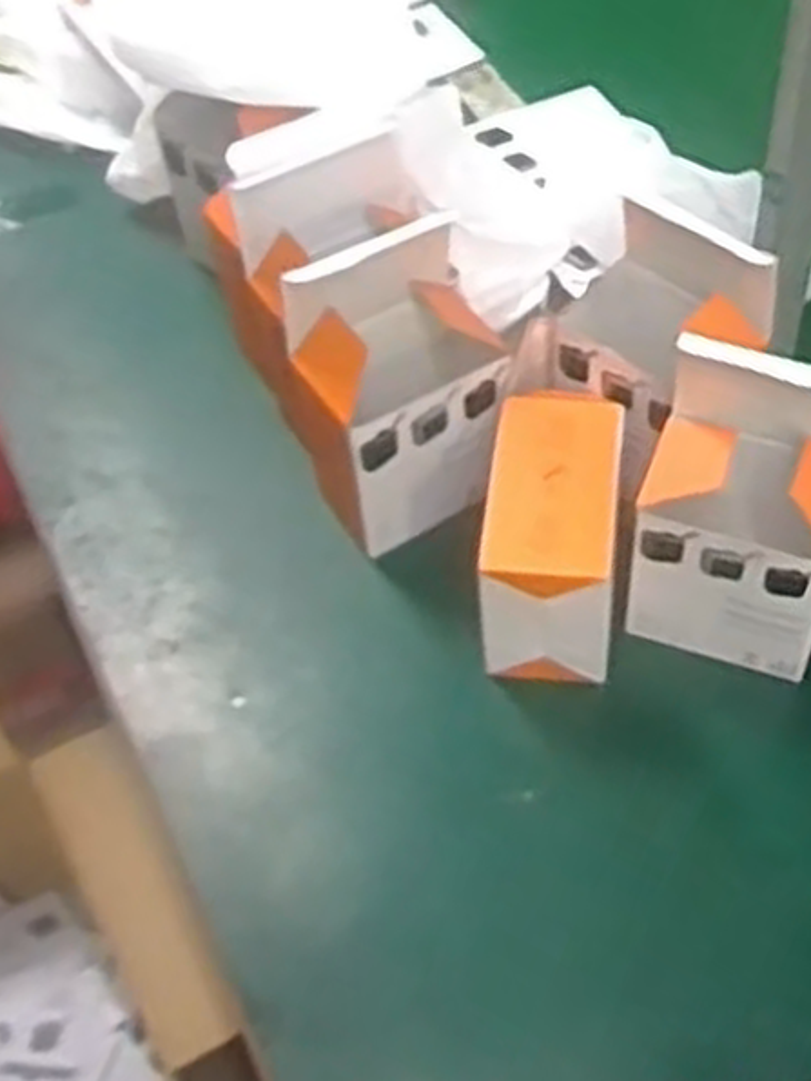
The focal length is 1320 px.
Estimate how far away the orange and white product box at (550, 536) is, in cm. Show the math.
Edges: (557, 391), (539, 680)
Physical size: about 14.9 cm
Size in the image = sqrt((557 - 539)^2 + (680 - 391)^2) = 290 px
Distance from the camera = focal length * physical size / size in the image = 1320 * 14.9 / 290 = 67.8 cm
